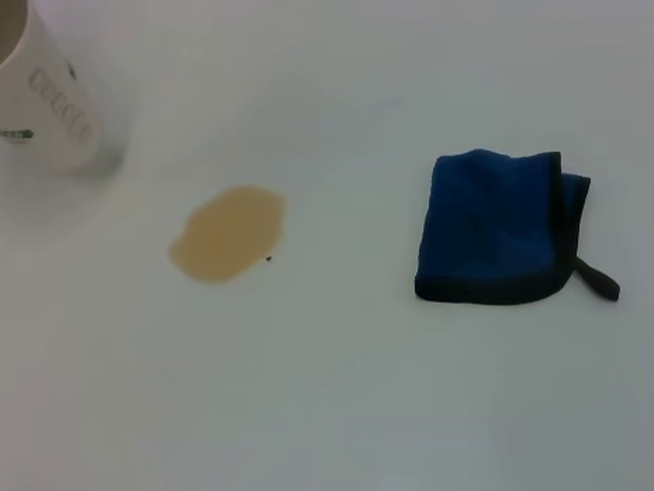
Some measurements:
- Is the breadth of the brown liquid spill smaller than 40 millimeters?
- no
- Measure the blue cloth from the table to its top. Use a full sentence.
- The blue cloth rises 19 millimeters from the table.
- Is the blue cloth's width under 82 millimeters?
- no
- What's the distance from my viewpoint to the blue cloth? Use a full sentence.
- From the viewpoint of this photo, the blue cloth is 591 millimeters away.
